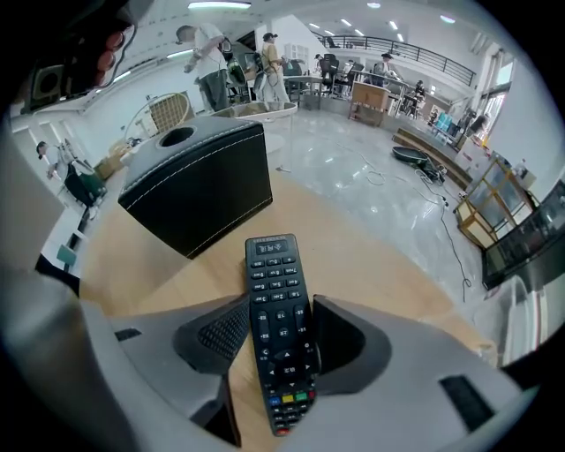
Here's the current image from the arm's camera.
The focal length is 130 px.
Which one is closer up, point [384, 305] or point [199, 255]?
point [384, 305]

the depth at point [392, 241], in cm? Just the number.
64.5

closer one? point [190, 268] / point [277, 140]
point [190, 268]

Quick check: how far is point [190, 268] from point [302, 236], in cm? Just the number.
14.1

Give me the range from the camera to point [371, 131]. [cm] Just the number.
170.2

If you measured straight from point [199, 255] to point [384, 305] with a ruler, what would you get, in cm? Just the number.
21.5

